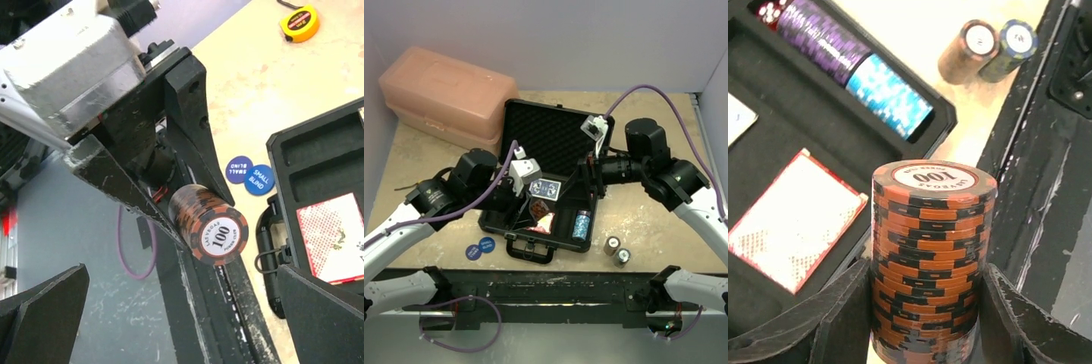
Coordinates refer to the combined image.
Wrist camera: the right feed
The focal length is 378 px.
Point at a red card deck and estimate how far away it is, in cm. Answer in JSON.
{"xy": [794, 220], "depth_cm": 28.8}
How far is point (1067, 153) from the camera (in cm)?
44.0
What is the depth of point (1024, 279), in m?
0.407
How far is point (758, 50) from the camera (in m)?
0.318
